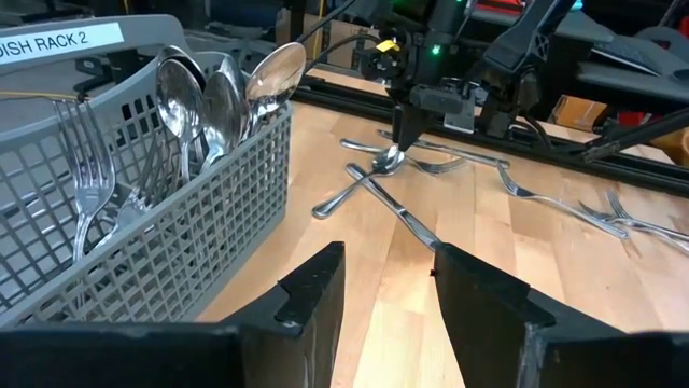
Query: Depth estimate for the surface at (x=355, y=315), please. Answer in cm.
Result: 31.2 centimetres
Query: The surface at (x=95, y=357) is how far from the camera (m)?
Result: 0.036 metres
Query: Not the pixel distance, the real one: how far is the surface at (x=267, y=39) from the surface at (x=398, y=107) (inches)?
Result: 116.0 inches
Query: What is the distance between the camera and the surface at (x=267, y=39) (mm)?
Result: 3007 millimetres
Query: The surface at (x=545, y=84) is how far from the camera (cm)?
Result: 82.7 centimetres
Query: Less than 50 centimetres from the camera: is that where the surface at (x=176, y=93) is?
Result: yes
